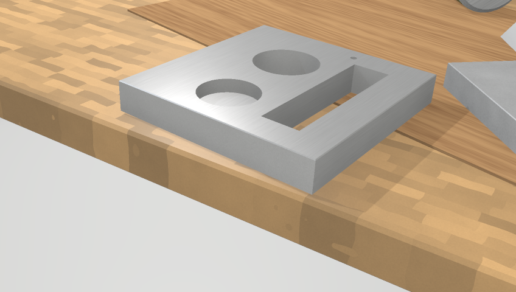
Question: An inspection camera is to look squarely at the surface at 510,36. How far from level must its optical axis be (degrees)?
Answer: 0°.

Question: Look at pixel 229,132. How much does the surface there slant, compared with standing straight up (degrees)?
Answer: 0°.

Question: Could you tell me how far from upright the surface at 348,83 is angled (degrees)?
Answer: 0°.

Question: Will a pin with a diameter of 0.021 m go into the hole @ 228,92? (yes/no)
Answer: Yes.

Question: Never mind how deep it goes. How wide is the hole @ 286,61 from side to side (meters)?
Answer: 0.042 m.

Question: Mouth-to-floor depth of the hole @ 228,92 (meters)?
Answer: 0.009 m.

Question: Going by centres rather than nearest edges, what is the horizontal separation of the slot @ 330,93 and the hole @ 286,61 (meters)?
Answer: 0.050 m.

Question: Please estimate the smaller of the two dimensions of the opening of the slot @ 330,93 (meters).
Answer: 0.024 m.

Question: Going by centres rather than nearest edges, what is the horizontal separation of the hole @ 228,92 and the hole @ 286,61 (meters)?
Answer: 0.059 m.

